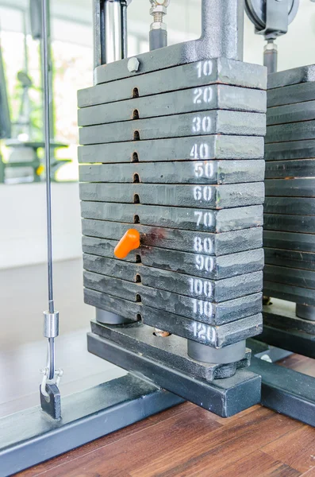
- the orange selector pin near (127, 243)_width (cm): 2.7
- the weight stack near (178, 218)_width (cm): 27.6
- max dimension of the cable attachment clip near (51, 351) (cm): 13.1
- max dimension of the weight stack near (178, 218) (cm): 50.8
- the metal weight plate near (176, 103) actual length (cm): 28.3
